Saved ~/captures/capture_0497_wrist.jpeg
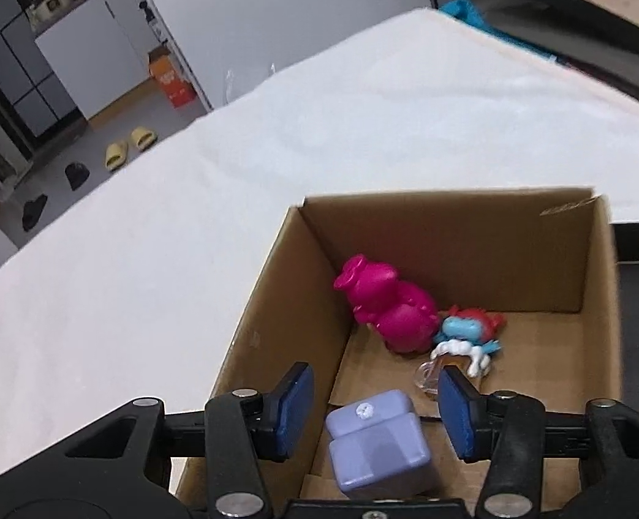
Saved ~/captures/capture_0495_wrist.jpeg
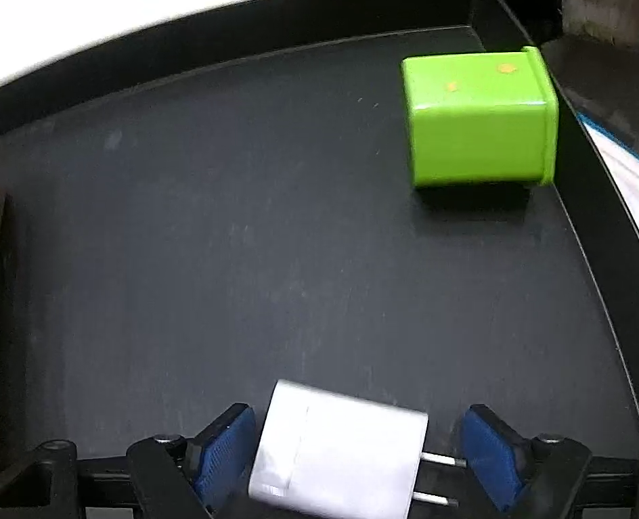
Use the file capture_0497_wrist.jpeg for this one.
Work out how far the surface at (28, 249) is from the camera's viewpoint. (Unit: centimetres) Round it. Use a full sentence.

The surface at (28, 249) sits 63 cm from the camera.

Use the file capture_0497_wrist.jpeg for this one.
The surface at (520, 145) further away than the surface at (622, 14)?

no

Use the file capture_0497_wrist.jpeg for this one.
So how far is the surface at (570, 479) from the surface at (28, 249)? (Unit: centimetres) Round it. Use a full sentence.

In the real scene, the surface at (570, 479) and the surface at (28, 249) are separated by 75 cm, point to point.

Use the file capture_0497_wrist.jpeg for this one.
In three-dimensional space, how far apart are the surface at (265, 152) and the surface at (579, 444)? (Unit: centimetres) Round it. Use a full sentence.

In the real scene, the surface at (265, 152) and the surface at (579, 444) are separated by 45 cm, point to point.

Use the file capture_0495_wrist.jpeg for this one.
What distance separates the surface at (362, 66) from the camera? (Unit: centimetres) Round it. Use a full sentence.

The camera's distance to the surface at (362, 66) comes out to 22 cm.

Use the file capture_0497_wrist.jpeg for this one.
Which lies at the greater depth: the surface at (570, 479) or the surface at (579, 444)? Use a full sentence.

Out of the surface at (570, 479) and the surface at (579, 444), the one further from the camera is the surface at (570, 479).

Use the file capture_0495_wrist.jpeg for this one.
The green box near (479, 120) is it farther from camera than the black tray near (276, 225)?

no

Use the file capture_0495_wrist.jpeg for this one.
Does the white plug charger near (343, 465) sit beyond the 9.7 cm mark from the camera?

yes

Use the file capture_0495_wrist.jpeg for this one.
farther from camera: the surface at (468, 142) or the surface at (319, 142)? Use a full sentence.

Between the surface at (468, 142) and the surface at (319, 142), the greater distance from the camera belongs to the surface at (319, 142).

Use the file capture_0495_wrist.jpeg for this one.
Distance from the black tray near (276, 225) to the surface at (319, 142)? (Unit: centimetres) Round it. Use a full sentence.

A straight line from the surface at (319, 142) to the black tray near (276, 225) would be 4 cm long.

